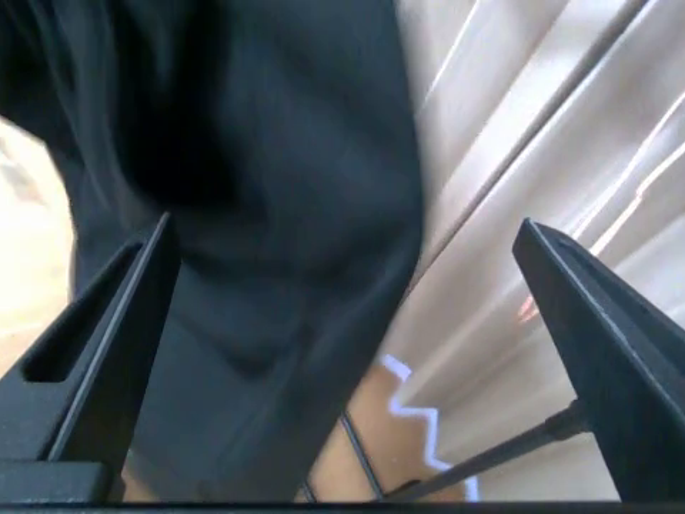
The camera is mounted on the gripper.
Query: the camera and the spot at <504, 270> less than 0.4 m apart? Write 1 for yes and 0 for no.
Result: 0
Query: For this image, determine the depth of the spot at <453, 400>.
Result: approx. 1.230 m
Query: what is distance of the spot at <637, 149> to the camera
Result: approx. 0.686 m
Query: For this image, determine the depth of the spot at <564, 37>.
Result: approx. 0.715 m
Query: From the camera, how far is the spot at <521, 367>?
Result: approx. 1.006 m
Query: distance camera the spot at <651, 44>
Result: approx. 0.629 m
